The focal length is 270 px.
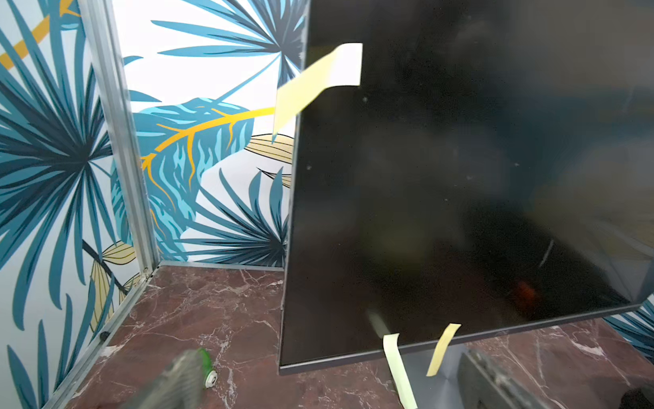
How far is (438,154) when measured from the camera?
0.193 metres

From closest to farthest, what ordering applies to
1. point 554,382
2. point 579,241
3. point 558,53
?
point 558,53 → point 579,241 → point 554,382

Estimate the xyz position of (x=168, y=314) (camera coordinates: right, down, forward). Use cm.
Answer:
(-31.0, 20.3, 52.6)

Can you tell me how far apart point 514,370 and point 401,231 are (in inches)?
20.36

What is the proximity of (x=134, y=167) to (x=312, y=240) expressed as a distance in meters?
0.535

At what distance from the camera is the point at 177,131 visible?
1.805ft

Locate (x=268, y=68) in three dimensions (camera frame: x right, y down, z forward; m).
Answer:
(-0.112, -0.242, 0.516)

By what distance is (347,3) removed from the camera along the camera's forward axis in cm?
13.5

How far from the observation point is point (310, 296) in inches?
9.37

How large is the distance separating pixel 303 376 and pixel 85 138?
1.751ft

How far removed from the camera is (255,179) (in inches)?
23.87

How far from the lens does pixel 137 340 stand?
475 millimetres

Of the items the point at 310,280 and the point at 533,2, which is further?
the point at 310,280

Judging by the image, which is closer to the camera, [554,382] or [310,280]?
[310,280]

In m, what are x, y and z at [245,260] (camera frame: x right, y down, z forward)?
(-0.210, 0.135, 0.695)

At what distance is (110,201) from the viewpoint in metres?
0.536

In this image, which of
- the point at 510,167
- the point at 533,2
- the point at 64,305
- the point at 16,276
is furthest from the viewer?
the point at 64,305

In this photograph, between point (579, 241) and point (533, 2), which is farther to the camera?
point (579, 241)

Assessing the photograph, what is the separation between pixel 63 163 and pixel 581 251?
0.728m

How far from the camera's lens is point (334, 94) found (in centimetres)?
15.5

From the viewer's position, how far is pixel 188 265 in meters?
0.650

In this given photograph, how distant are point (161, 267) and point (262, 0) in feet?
1.869
